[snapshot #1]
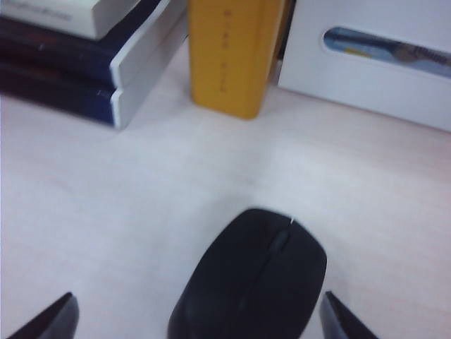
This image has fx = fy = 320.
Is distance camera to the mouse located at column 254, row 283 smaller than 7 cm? nope
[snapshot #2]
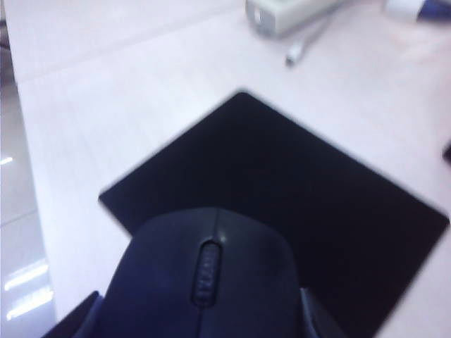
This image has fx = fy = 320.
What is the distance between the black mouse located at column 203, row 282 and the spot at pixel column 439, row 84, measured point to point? 34.0 cm
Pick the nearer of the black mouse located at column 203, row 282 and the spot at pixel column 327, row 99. the black mouse located at column 203, row 282
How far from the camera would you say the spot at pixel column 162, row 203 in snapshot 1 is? 21.1 cm
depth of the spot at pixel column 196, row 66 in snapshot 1 23.2 cm
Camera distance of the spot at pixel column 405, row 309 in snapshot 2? 20.8 cm
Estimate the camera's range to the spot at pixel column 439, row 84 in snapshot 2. 32.2 cm
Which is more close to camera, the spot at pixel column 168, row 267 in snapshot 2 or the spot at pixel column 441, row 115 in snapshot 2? the spot at pixel column 168, row 267 in snapshot 2
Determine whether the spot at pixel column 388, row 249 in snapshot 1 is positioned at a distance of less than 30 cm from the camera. yep
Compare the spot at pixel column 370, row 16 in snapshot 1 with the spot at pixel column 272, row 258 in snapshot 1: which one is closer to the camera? the spot at pixel column 272, row 258 in snapshot 1
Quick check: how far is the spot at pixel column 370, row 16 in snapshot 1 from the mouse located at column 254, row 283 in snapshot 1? 18.3 cm
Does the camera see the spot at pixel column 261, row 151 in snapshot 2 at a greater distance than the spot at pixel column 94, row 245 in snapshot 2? yep
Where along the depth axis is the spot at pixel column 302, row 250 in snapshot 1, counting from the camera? 17.6 cm
